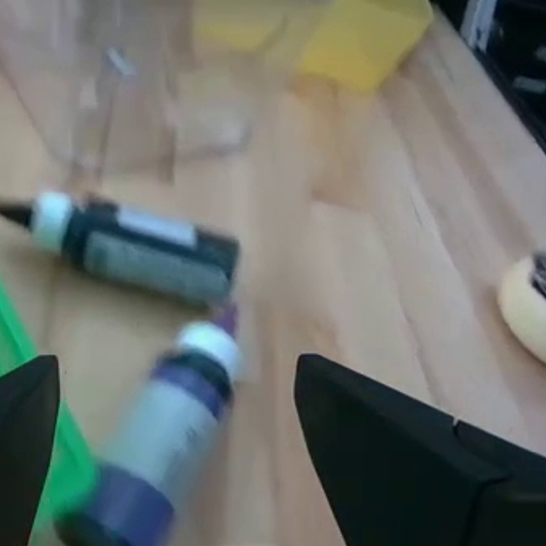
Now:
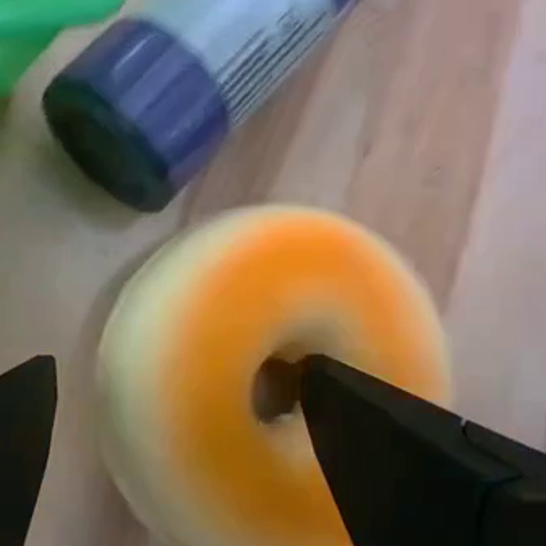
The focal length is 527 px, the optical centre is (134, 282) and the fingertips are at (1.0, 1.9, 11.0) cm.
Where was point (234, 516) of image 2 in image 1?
out of view
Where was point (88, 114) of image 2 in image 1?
[87, 531]
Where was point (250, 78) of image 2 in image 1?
[179, 478]
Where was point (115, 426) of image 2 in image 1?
out of view
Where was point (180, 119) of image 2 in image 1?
[143, 519]
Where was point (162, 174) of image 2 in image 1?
out of view
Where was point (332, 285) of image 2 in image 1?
out of view
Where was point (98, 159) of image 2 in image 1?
out of view
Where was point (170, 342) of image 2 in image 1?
out of view
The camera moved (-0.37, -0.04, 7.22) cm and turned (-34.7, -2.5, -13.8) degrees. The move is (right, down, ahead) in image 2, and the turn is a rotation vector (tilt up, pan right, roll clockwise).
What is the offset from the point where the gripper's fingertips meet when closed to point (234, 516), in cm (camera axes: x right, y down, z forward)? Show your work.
In image 1: out of view, so can't triangulate
Depth ≈ 10.2 cm
Right of the camera = (x - centre x) × depth / focal length = (234 - 134) × 10.2 / 527 = 1.9 cm
Down from the camera = (y - centre y) × depth / focal length = (516 - 282) × 10.2 / 527 = 4.5 cm
From the fingertips = (right, down, depth) - fingertips = (1.9, 4.5, 10.2) - (1.0, 1.9, 11.0) = (0.9, 2.6, -0.8) cm
Would the fingertips close on that exact spot? no
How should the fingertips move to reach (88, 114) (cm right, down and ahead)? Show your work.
In image 1: (87, 531)
Lens distortion: small
Without the rotation = (87, 531) rotated by (34.7, 2.5, 13.8) degrees = (97, 183)
Shift in y = 183 - 114 = 69 px
Pixels from centre = 183 - 282 = -99 px
Depth = (focal length × move down - pixels from centre × move ahead) / shift = (527 × (-0.04) - (-99) × 7.22) / 69 = (-21.08 - (-714.78)) / 69 = 693.7 / 69 = 10.1 cm
Right of the camera = (x - centre x) × depth / focal length = (88 - 134) × 10.1 / 527 = -0.9 cm
Down from the camera = (y - centre y) × depth / focal length = (114 - 282) × 10.1 / 527 = -3.2 cm
From the fingertips = (right, down, depth) - fingertips = (-0.9, -3.2, 10.1) - (1.0, 1.9, 11.0) = (-1.9, -5.1, -0.9) cm
Would the fingertips close on that exact spot? no
